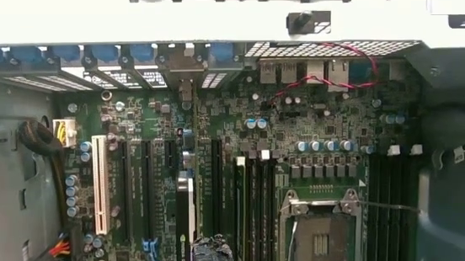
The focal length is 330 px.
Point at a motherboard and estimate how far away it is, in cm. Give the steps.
Location: (256, 161)
Edge pixels: (66, 178), (370, 175)
Apparent size = sqrt((370 - 66)^2 + (178 - 175)^2) = 304 px
True size ≈ 27.4 cm
Depth = focal length * true size / apparent size = 330 * 27.4 / 304 = 29.7 cm
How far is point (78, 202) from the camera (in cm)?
29.8
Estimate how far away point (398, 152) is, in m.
0.283
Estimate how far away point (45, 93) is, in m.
0.275
